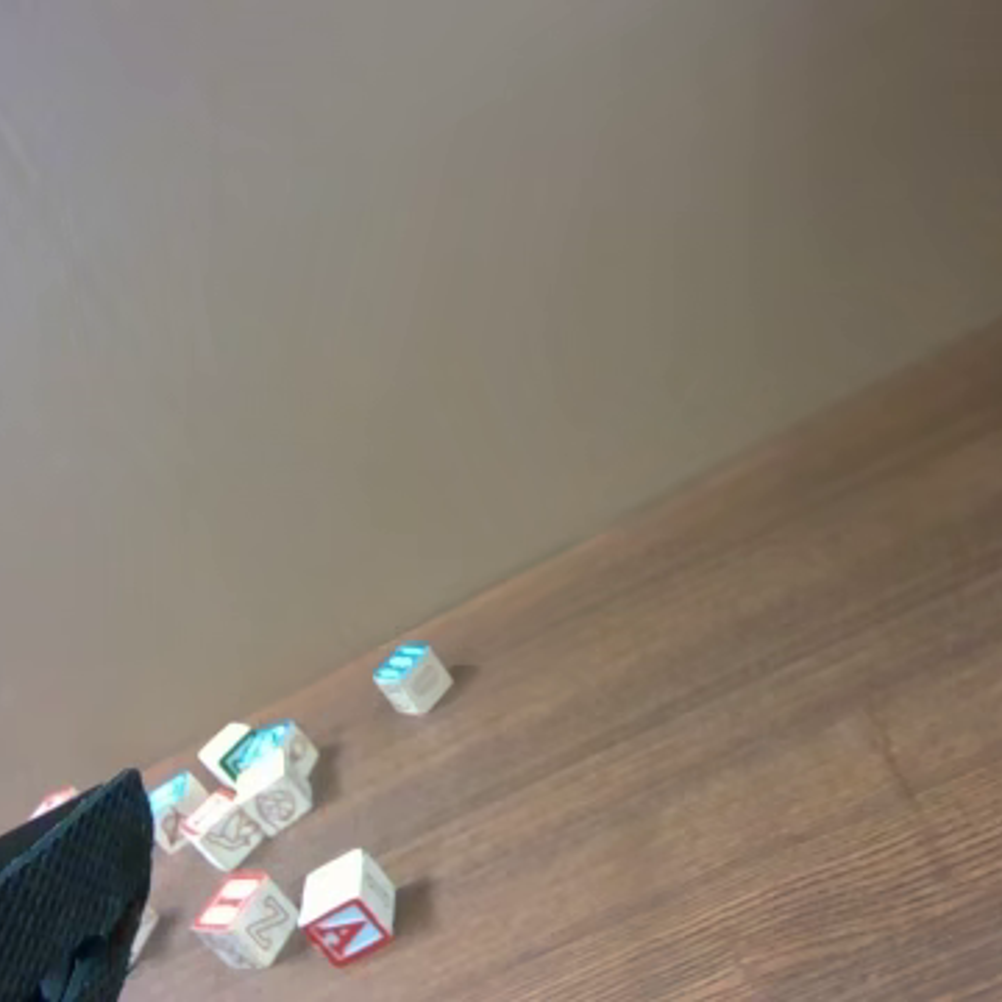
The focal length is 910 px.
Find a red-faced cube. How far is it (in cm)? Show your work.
Pixel: (352, 894)
Edge pixels: (303, 931), (390, 888)
Size in pixels = √((390 − 303)² + (931 − 888)²) = 97 px
Physical size ≈ 3.9 cm
Depth = focal length × physical size ÷ size in pixels = 910 × 3.9 ÷ 97 = 36.6 cm
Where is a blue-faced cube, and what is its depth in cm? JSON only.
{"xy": [413, 680], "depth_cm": 54.0}
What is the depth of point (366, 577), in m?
0.65
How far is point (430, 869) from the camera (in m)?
0.41
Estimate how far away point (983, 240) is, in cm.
59.4
